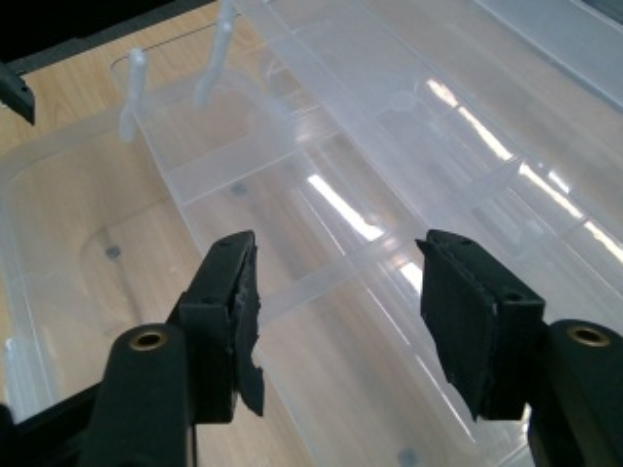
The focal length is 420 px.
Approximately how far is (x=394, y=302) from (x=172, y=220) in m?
0.201

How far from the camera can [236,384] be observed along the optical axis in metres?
0.077

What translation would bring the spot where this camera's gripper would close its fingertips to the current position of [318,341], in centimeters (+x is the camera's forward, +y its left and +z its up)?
(19.9, 0.2, -7.3)

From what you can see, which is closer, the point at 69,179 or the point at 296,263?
the point at 296,263

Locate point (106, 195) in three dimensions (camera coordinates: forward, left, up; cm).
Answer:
(38.6, 18.9, 3.5)

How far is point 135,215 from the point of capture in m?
0.374

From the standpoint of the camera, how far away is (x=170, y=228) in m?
0.365

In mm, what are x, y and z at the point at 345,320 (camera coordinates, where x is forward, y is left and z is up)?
(318, -25, -65)

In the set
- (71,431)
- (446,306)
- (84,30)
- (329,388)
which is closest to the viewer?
(71,431)

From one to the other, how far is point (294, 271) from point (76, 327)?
0.174 metres

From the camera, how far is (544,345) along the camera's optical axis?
0.226 feet

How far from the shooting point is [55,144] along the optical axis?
0.948 feet

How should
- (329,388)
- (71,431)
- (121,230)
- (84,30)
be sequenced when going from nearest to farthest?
(71,431)
(329,388)
(121,230)
(84,30)

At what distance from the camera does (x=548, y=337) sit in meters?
0.068

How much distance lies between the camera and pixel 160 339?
66 mm

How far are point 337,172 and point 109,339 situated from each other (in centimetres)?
23.4

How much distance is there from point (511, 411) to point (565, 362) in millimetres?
20

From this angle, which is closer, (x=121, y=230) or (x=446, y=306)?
(x=446, y=306)

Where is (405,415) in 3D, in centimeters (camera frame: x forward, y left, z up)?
(28.4, -6.3, -12.2)

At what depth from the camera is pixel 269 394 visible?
294 millimetres

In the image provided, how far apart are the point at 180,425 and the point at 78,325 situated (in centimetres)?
32.4

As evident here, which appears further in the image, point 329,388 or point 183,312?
point 329,388

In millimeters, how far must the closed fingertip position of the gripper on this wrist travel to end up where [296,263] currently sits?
232

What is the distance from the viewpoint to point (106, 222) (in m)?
0.371

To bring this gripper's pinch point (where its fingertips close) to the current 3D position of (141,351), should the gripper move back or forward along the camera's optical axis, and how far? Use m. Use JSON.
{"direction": "back", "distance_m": 0.049}

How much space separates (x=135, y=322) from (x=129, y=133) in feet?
0.468

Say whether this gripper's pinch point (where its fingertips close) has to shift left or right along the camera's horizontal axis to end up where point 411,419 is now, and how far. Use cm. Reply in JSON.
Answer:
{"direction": "right", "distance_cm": 6.0}
